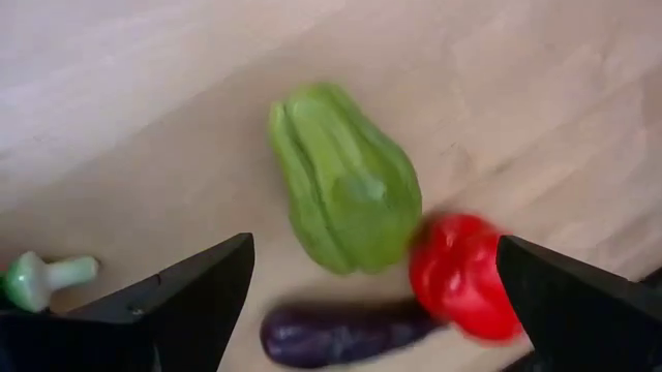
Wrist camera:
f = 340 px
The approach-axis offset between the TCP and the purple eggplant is 7.6 centimeters.
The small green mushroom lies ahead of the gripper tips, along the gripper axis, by 4.5 centimeters.
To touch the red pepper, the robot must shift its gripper 6.2 centimeters right, 5.4 centimeters down and 6.4 centimeters forward.
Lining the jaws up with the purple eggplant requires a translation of 0.5 centimeters left and 10.6 centimeters down.
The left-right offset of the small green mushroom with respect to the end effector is 15.7 centimeters left.
